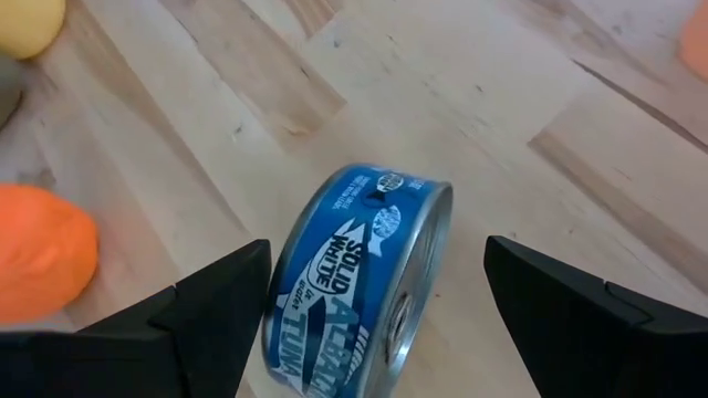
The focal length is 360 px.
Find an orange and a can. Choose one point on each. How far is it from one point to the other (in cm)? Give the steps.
Orange: at (48, 230), depth ≈ 18.4 cm
Can: at (357, 265), depth ≈ 9.1 cm
Gap across the image ≈ 15.9 cm
Depth gap = 18.4 - 9.1 = 9.3 cm
Distance = √(gap across the image² + depth gap²) = √(15.9² + 9.3²) = 18.4 cm
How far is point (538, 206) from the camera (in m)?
0.158
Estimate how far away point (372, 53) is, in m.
0.196
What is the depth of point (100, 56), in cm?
25.8
